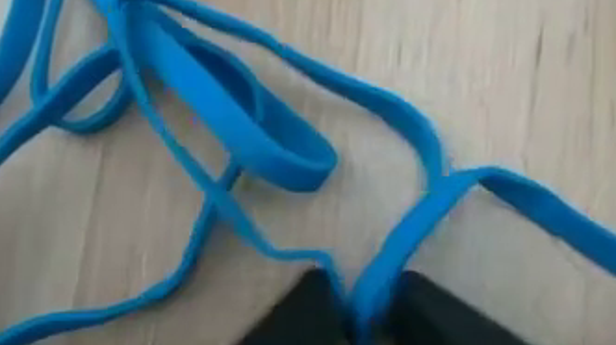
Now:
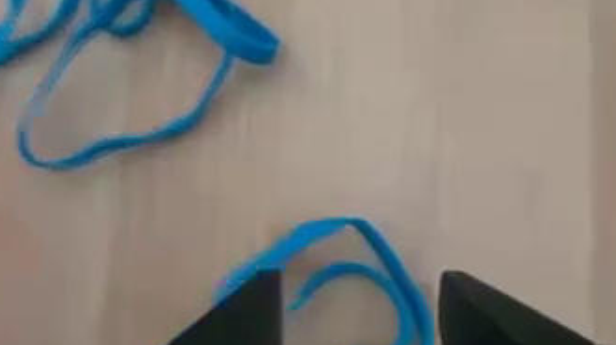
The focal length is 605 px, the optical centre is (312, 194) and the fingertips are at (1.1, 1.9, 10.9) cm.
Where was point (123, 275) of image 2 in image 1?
out of view
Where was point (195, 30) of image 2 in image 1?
[201, 131]
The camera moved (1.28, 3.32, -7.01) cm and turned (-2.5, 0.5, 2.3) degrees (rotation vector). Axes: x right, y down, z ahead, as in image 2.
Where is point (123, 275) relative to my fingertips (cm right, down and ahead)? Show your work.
In image 1: out of view, so can't triangulate
Depth ~ 16.9 cm
Right of the camera = (x - centre x) * depth / focal length = (123 - 312) * 16.9 / 605 = -5.3 cm
Down from the camera = (y - centre y) * depth / focal length = (275 - 194) * 16.9 / 605 = 2.3 cm
From the fingertips = (right, down, depth) - fingertips = (-5.3, 2.3, 16.9) - (1.1, 1.9, 10.9) = (-6.4, 0.4, 6.0) cm
Between the fingers? no
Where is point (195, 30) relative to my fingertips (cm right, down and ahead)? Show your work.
In image 1: (201, 131)
Lens distortion: small
With the camera's turn undone = (201, 131) rotated by (2.5, -0.5, -2.3) degrees = (192, 109)
Shift in y = 109 - 30 = 79 px
Pixels from centre = 109 - 194 = -85 px
Depth = (focal length * move down - pixels from centre * move ahead) / shift = (605 * 3.32 - (-85) * (-7.01)) / 79 = (2008.6 - 595.85) / 79 = 1412.75 / 79 = 17.9 cm
Right of the camera = (x - centre x) * depth / focal length = (195 - 312) * 17.9 / 605 = -3.5 cm
Down from the camera = (y - centre y) * depth / focal length = (30 - 194) * 17.9 / 605 = -4.9 cm
From the fingertips = (right, down, depth) - fingertips = (-3.5, -4.9, 17.9) - (1.1, 1.9, 10.9) = (-4.6, -6.8, 7.0) cm
Between the fingers? no
